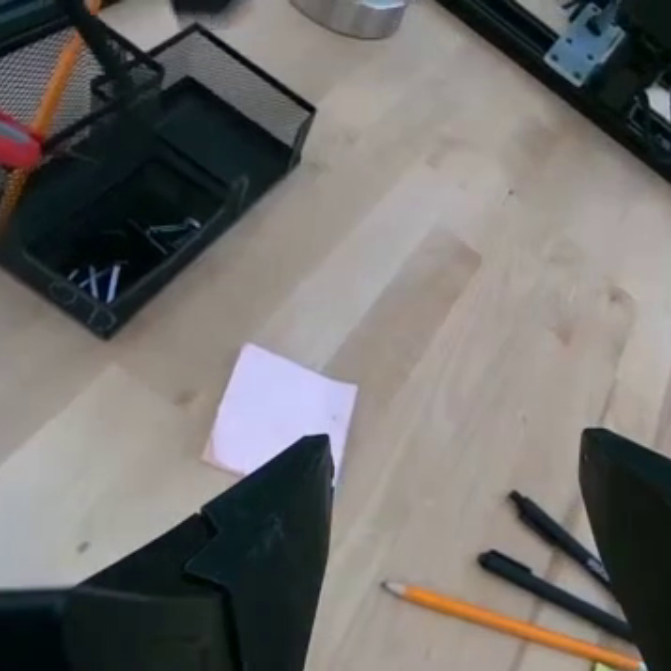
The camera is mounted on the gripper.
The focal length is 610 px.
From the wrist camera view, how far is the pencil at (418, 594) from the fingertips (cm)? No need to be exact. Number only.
26

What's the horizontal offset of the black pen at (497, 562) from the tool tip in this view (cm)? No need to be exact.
5 to the right

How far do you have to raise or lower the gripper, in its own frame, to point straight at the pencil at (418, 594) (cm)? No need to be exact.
19 down

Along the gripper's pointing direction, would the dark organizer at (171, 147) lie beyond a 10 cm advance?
yes

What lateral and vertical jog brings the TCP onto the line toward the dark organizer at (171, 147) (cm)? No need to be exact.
14 to the left; 4 up

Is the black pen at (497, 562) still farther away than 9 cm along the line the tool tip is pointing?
yes

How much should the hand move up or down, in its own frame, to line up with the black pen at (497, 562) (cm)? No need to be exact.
19 down

